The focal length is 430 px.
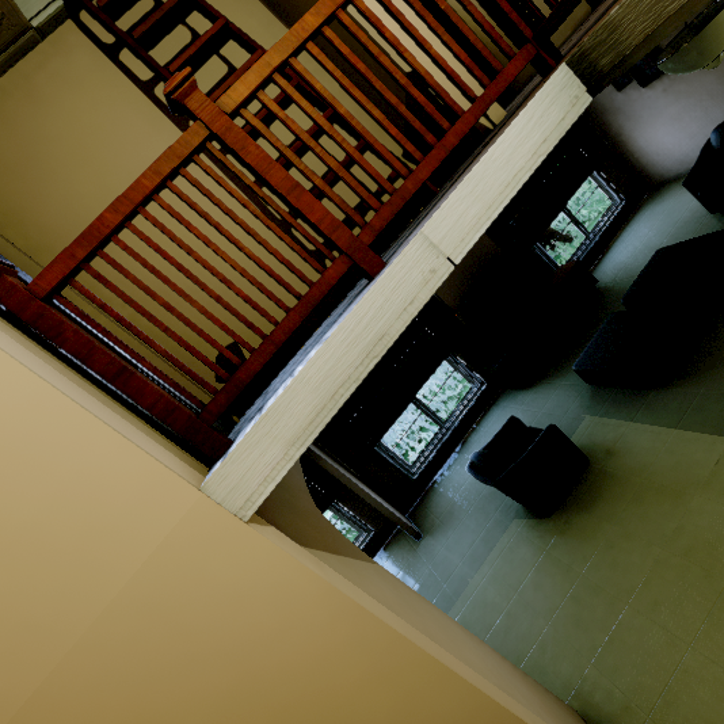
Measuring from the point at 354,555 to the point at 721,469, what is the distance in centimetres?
294

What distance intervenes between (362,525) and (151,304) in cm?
468

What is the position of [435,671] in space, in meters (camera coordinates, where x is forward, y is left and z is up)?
(1.67, -0.29, -1.22)

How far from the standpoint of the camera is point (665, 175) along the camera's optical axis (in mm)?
7325

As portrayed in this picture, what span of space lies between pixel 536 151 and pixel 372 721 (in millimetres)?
2353

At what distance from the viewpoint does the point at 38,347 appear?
1.70m

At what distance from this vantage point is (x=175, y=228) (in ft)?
11.3

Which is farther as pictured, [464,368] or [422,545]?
[464,368]

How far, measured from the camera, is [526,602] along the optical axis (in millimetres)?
3826

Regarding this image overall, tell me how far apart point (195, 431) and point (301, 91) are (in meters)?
2.62

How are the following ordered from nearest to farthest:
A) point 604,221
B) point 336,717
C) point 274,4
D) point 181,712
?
point 181,712, point 336,717, point 274,4, point 604,221

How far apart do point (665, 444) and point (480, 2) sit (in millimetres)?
3704

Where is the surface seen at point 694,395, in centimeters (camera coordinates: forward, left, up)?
(386, -311, -31)

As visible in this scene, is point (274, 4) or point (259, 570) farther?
point (274, 4)

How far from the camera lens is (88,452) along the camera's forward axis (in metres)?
1.45

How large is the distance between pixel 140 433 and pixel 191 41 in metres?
3.36

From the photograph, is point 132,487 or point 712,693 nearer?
point 132,487

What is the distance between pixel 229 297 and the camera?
353 cm

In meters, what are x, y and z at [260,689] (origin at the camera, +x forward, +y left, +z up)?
(1.54, 0.35, -1.16)

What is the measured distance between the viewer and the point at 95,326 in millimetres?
1715

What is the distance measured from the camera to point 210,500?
4.98ft

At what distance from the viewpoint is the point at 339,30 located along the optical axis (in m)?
3.22

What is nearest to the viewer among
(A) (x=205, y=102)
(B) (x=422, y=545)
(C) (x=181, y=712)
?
(C) (x=181, y=712)
